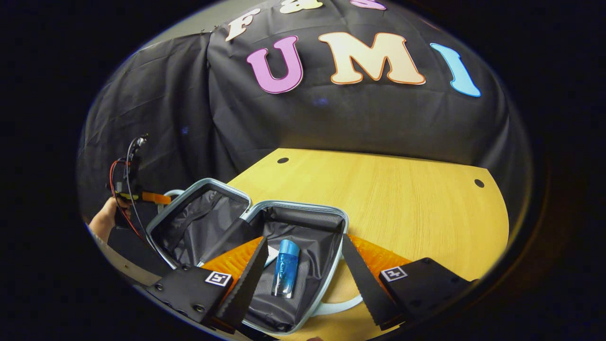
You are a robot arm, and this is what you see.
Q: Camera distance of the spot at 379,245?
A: 276 mm
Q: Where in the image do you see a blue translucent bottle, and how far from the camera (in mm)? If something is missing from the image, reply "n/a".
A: 285,267, 243 mm
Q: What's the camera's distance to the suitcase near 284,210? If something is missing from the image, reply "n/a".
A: 349 mm
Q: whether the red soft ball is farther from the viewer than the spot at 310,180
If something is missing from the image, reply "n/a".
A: n/a
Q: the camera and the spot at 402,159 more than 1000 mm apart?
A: nope
